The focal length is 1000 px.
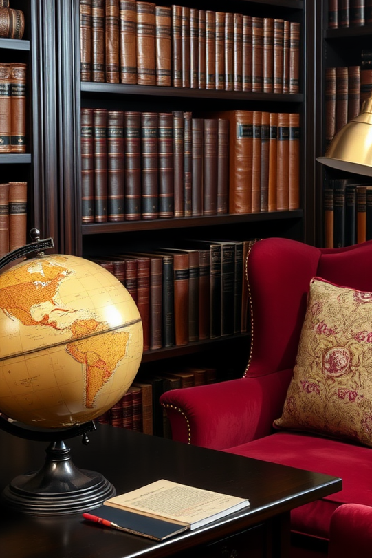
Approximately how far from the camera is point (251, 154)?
3754mm

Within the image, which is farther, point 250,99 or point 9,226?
point 250,99

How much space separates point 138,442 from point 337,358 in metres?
0.91

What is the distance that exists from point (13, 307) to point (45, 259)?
4.9 inches

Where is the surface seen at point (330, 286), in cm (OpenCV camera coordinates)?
(47, 2, 321)

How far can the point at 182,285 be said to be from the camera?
3.61 meters

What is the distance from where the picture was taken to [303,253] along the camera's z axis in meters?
3.46

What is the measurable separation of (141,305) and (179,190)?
43 centimetres

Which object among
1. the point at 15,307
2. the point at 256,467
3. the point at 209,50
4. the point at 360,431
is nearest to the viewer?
the point at 15,307

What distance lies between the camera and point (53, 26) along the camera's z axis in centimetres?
311

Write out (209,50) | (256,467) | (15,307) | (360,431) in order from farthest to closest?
(209,50) → (360,431) → (256,467) → (15,307)

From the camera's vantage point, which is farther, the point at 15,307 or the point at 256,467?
the point at 256,467

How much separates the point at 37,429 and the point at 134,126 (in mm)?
1704

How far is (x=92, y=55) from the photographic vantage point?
326 cm

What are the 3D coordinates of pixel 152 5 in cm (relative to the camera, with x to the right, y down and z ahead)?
(-12, -94, 340)

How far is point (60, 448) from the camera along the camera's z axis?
1.96m

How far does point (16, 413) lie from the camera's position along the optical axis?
6.02 ft

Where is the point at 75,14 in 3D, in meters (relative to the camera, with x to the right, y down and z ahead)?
(-0.35, -0.84, 3.15)

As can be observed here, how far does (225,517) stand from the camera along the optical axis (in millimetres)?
1832

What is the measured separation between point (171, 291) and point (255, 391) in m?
0.56

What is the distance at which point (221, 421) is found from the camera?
3.03 metres

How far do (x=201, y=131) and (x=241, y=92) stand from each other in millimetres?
219

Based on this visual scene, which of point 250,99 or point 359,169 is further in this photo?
point 250,99
